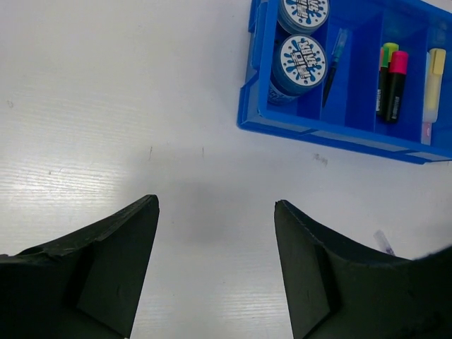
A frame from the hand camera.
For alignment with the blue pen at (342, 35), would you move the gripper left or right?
right
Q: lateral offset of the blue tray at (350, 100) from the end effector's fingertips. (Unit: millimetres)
right 188
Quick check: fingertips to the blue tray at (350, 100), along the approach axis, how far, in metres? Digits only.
0.260
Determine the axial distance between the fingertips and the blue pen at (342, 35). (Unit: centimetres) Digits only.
33.7
